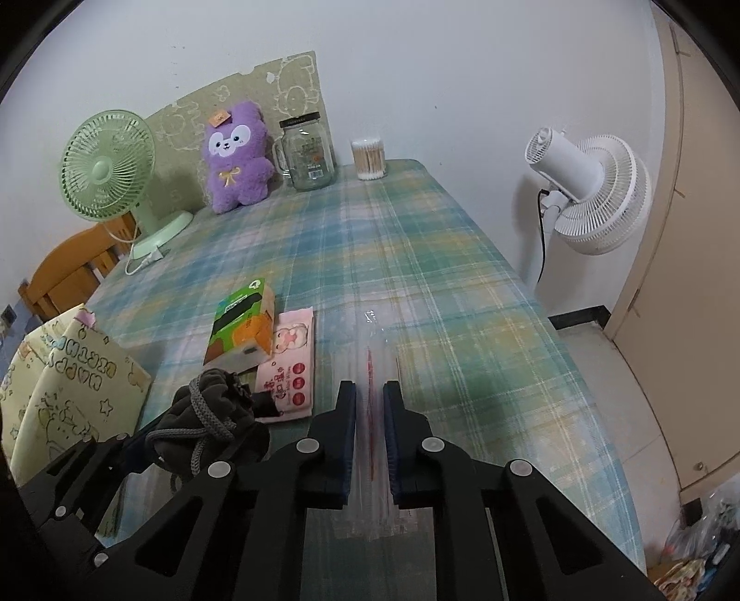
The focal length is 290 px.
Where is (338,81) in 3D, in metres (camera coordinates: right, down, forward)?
(-0.058, -0.466, 0.413)

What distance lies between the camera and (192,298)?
0.28 m

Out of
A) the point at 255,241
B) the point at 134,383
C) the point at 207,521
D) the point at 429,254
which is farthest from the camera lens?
the point at 255,241

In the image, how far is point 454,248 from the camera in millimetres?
265

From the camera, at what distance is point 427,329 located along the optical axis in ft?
0.65

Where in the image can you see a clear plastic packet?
(370, 370)

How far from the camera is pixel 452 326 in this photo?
0.20 meters

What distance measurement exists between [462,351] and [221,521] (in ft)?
0.54

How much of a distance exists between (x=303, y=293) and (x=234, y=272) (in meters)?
0.11

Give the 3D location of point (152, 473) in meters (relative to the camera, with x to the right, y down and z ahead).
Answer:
(-0.155, 0.111, 0.138)

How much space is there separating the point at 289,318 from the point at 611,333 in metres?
1.32

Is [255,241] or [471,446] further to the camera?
[255,241]

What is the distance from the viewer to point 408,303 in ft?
0.72

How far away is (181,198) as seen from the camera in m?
0.54

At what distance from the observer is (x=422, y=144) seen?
52.0cm

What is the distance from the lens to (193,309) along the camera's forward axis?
0.869ft

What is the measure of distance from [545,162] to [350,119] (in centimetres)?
38.8

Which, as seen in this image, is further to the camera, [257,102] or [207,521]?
[257,102]
